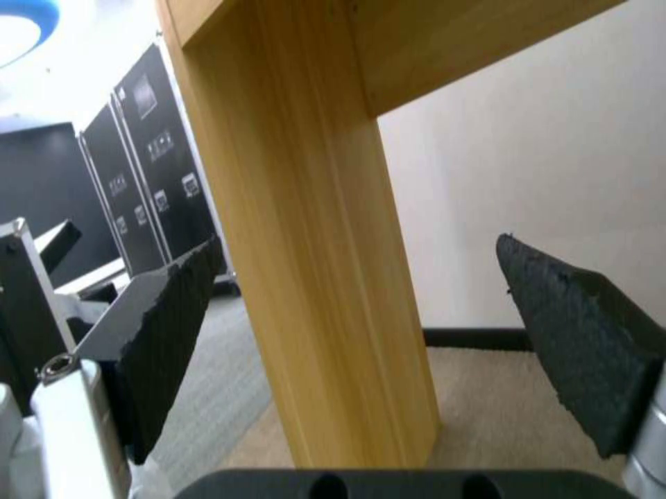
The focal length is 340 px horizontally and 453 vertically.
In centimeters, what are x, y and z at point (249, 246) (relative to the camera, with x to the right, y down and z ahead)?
(-10.8, -0.2, 42.7)

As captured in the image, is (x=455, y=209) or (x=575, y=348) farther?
(x=455, y=209)

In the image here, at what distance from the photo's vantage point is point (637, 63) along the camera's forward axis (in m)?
0.569

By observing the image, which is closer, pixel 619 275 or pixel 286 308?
pixel 286 308

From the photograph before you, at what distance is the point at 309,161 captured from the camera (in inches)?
20.52

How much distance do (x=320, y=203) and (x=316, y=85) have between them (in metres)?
0.142

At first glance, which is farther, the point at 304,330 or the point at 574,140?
the point at 574,140

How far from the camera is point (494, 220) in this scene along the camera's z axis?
2.542 feet

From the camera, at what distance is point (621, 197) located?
62.5 centimetres

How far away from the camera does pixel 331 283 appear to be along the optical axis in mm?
554

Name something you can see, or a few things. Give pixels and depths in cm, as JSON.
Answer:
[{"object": "desk leg", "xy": [312, 263], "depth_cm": 51.9}]

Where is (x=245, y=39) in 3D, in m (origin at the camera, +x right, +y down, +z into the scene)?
(-0.115, -0.202, 0.432)

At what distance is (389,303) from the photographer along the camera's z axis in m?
0.701

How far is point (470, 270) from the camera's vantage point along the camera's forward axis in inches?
33.08

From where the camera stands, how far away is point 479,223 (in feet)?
2.614

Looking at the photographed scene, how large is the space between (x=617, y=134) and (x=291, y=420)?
26.60 inches

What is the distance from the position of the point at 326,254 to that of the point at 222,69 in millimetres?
251

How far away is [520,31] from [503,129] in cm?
29.1
